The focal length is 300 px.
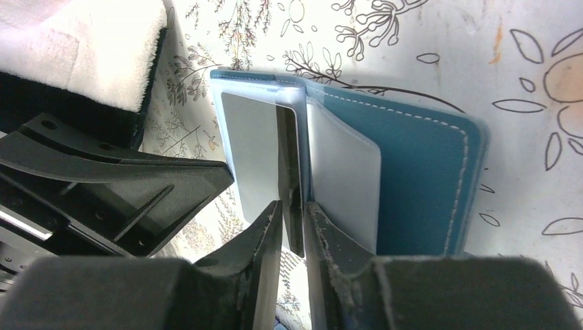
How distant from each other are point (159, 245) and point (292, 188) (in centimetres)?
10.6

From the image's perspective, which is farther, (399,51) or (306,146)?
(306,146)

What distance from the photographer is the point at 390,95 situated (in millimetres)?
103

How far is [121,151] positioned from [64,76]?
56 mm

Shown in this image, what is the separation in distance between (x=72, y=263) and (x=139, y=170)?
6.09 inches

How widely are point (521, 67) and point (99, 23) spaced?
214mm

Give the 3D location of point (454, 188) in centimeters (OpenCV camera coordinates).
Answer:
(4.9, 0.6, 9.0)

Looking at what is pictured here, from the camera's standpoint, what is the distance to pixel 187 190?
7.28 inches

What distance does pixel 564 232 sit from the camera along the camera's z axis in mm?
79

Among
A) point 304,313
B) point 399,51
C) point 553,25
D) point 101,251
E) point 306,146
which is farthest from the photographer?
point 304,313

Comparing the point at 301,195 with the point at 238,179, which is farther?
the point at 238,179

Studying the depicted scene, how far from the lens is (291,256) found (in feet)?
0.656

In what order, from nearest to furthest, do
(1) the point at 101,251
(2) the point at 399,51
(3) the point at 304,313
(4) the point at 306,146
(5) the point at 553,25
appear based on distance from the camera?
(5) the point at 553,25, (2) the point at 399,51, (4) the point at 306,146, (1) the point at 101,251, (3) the point at 304,313

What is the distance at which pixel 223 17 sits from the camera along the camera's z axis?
15.9 cm

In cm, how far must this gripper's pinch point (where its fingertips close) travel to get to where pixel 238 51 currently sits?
8.7

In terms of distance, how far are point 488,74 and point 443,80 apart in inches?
0.47

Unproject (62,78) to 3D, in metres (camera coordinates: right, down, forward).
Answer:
(-0.143, -0.055, 0.181)

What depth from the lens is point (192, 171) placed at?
0.588 feet

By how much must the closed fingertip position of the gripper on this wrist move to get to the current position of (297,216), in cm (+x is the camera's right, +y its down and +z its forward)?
(0.2, 0.6, 0.5)

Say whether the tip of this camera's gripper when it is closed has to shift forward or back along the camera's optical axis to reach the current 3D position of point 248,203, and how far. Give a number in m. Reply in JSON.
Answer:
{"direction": "forward", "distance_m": 0.041}

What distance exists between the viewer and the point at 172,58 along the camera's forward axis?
22.6 cm

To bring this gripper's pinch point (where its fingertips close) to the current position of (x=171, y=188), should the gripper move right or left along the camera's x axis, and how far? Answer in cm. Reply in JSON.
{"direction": "left", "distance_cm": 7.4}

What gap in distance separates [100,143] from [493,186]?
0.684ft

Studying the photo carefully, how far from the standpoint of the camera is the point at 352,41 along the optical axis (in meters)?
0.107

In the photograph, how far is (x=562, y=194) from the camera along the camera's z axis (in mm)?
77

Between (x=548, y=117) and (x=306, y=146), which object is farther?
(x=306, y=146)

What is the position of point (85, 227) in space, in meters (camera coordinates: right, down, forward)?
(-0.118, 0.033, 0.167)
